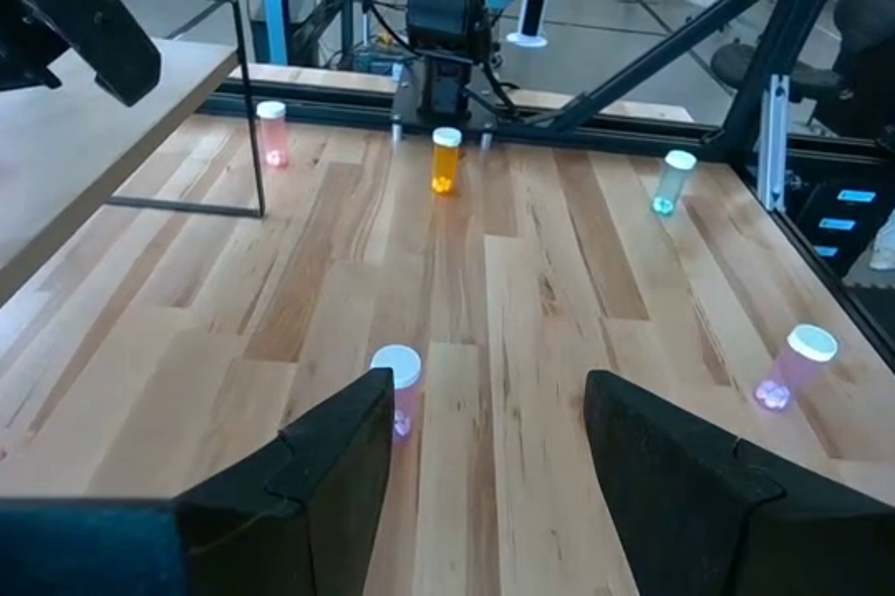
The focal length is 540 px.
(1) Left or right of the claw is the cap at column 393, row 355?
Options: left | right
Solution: left
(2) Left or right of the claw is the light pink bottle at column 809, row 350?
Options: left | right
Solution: right
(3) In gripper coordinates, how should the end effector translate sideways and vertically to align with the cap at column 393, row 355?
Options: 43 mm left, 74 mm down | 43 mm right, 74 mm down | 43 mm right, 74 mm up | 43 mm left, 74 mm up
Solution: 43 mm left, 74 mm down
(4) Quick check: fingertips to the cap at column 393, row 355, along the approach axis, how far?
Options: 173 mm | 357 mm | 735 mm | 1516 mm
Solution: 173 mm
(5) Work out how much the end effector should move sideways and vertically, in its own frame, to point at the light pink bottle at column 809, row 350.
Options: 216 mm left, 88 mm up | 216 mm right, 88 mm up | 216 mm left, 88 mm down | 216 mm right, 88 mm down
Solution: 216 mm right, 88 mm down
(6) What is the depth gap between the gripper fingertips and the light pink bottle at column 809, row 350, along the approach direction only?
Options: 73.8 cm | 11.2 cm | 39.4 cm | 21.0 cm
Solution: 21.0 cm
